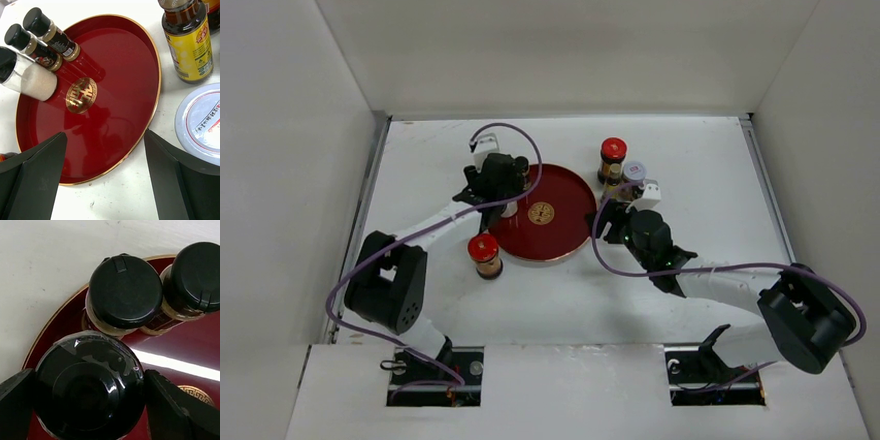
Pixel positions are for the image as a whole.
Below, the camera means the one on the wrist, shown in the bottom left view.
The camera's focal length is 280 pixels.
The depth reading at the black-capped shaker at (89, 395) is 12.5 cm.
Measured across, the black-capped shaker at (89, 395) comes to 5.7 cm.
